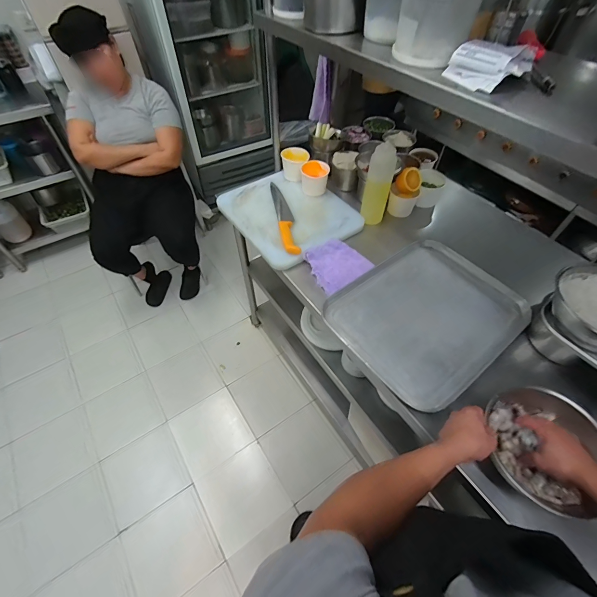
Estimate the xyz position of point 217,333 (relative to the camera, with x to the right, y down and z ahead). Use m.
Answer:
(-0.435, 0.190, 1.708)

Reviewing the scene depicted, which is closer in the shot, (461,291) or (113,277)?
(461,291)

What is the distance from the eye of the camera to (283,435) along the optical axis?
4.708 feet

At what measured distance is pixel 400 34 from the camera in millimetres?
561

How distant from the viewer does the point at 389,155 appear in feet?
2.77

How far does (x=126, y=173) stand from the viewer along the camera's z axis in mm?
1351

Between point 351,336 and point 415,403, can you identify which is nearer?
point 415,403

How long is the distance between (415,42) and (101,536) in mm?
1744

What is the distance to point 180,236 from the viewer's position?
5.233ft

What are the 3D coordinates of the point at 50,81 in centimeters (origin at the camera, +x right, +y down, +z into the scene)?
(-125.7, -110.1, 161.4)

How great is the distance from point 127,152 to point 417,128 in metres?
1.81

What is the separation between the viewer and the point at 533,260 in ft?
3.48

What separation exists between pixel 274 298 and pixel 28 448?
4.019 feet

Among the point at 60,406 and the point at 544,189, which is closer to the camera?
the point at 60,406

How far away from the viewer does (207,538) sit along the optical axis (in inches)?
47.58

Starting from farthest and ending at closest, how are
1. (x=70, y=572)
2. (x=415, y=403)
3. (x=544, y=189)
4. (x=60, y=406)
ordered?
1. (x=544, y=189)
2. (x=60, y=406)
3. (x=70, y=572)
4. (x=415, y=403)

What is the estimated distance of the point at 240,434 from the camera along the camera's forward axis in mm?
1428

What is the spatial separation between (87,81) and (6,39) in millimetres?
699

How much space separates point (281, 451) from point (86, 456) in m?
0.82

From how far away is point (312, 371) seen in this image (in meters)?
1.44

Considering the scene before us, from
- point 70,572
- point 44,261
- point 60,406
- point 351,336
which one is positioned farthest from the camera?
point 44,261

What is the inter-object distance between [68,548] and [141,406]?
534 mm

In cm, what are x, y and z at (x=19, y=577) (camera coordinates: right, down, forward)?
(-99.2, 99.1, 113.1)
